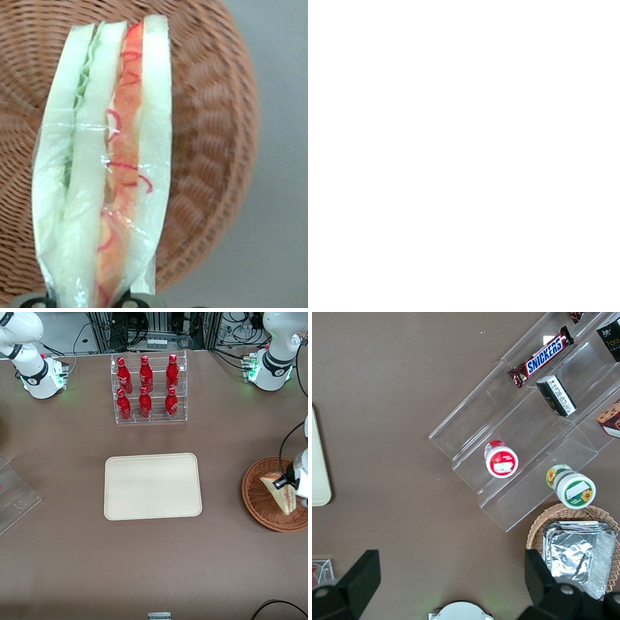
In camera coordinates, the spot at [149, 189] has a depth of 14.6 centimetres.
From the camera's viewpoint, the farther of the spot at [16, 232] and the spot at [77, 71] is the spot at [16, 232].
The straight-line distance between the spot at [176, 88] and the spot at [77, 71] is 14.4 centimetres.
